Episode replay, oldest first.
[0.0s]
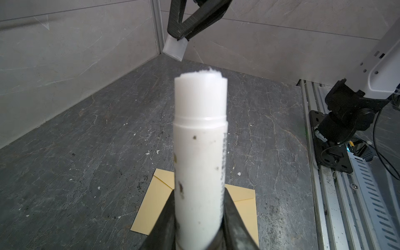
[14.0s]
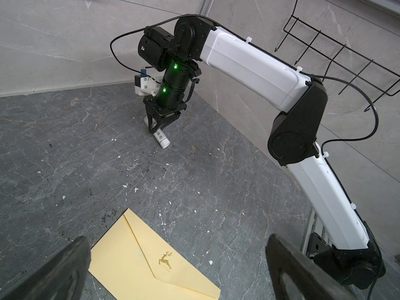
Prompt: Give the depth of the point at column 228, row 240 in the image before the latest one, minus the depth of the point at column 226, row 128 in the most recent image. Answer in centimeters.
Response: -66.4 centimeters

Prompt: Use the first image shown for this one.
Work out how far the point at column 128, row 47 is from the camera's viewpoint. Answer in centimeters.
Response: roughly 63.0 centimeters

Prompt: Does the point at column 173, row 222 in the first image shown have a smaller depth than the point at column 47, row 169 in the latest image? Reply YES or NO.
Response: YES

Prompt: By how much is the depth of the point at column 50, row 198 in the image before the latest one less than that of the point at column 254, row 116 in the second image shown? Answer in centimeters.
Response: 48.7 centimeters

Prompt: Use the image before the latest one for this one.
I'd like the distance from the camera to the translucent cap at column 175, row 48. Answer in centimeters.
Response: roughly 16.9 centimeters

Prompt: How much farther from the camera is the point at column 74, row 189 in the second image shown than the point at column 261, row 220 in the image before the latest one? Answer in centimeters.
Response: 6.2 centimeters

